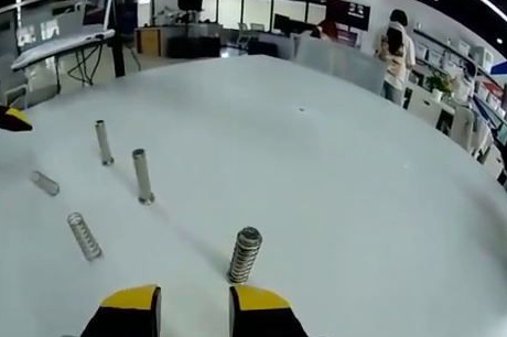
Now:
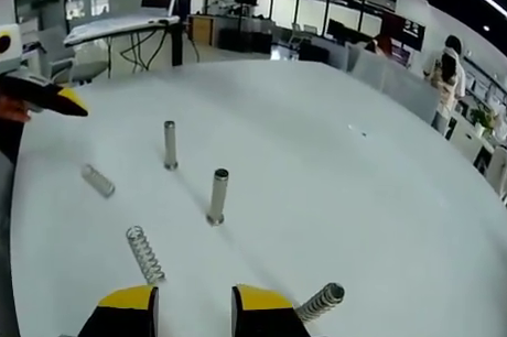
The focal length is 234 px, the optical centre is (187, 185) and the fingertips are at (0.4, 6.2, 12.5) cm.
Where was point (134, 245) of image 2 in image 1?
[75, 229]
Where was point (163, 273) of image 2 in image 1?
[101, 251]
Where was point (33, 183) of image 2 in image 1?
out of view
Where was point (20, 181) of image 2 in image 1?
out of view
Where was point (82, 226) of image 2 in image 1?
[33, 223]
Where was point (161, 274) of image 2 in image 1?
[99, 252]
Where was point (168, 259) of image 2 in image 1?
[105, 238]
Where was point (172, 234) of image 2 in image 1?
[108, 217]
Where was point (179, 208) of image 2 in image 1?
[114, 195]
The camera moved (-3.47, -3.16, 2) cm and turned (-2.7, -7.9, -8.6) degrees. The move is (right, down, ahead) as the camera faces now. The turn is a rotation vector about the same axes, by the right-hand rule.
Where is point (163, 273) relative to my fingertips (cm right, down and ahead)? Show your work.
Same point in image 1: (101, 251)
Lens distortion: small
Without the rotation = (101, 251) rotated by (2.7, 7.9, 8.6) degrees = (129, 226)
Shift in y = 226 - 273 = -47 px
Pixels from centre = 226 - 185 = 41 px
Depth = (focal length * move down - pixels from centre * move ahead) / shift = (234 * (-3.16) - 41 * 2) / (-47) = (-739.44 - 82) / (-47) = -821.44 / (-47) = 17.5 cm
Right of the camera: about -1.9 cm
Down from the camera: about 7.0 cm
From the fingertips = (right, down, depth) - fingertips = (-1.9, 7.0, 17.5) - (0.4, 6.2, 12.5) = (-2.3, 0.8, 5.0) cm
Between the fingers? no
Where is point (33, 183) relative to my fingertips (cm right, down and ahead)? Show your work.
Same point in image 1: out of view, so can't triangulate
Estimated depth: about 24.9 cm
Right of the camera: about -19.3 cm
Down from the camera: about -0.2 cm
From the fingertips = (right, down, depth) - fingertips = (-19.3, -0.2, 24.9) - (0.4, 6.2, 12.5) = (-19.7, -6.4, 12.4) cm
Between the fingers? no
